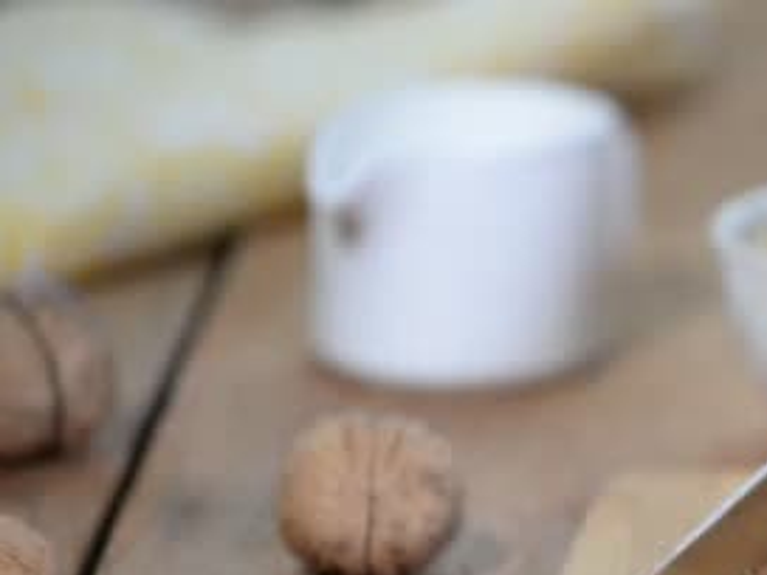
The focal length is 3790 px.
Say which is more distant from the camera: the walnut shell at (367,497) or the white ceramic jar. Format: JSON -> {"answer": "white ceramic jar"}
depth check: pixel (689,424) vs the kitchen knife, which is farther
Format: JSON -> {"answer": "pixel (689,424)"}
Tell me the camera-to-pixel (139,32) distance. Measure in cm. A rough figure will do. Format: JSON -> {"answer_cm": 118}
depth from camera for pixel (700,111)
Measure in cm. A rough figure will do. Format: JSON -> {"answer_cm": 128}
